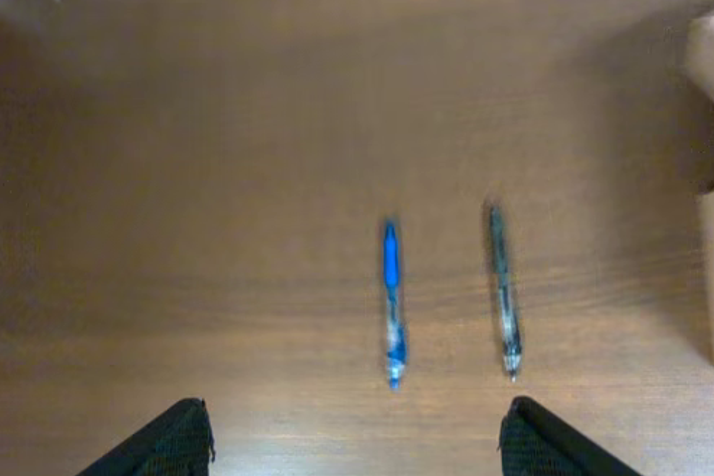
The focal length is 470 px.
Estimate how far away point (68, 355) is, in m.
0.476
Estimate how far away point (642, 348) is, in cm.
35.8
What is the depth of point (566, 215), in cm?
37.7
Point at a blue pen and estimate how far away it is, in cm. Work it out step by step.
Position in the image: (397, 354)
Edges: (392, 222), (397, 388)
Size in pixels = √((397 - 392)² + (388 - 222)²) = 166 px
Actual size ≈ 14.2 cm
Distance = focal length × actual size / size in pixels = 470 × 14.2 / 166 = 40.2 cm
